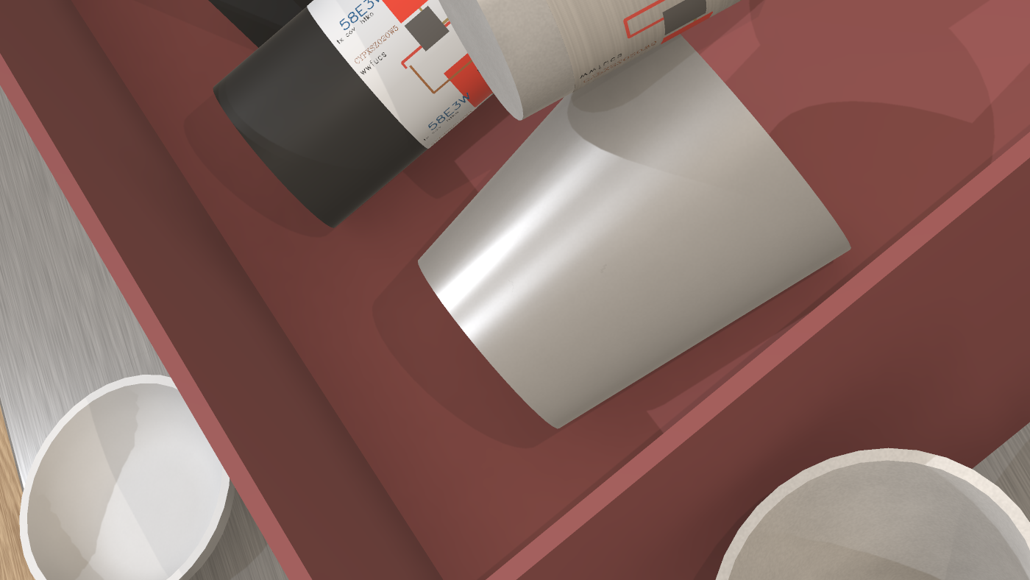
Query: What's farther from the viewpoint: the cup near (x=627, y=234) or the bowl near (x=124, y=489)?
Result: bowl
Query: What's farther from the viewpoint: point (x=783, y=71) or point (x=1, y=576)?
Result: point (x=1, y=576)
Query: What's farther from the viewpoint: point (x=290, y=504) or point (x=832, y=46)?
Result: point (x=832, y=46)
